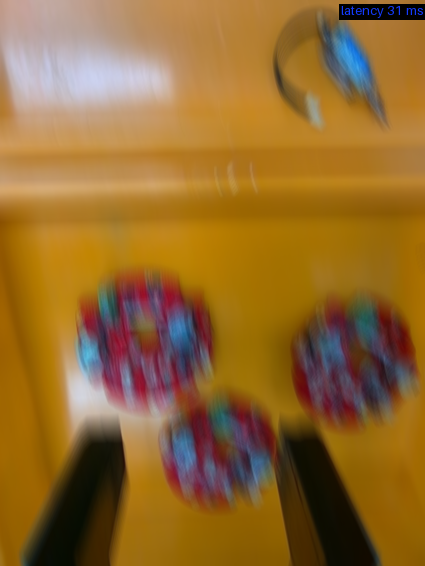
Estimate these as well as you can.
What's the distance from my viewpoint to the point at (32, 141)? 14.3 centimeters.
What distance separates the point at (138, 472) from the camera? 28.8 centimeters.
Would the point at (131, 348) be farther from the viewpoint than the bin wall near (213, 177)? Yep.
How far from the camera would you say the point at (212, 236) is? 22.5 centimeters.
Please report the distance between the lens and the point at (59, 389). 26.1 centimeters.
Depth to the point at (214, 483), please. 28.2 centimeters.
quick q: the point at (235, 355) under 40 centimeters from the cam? Yep.
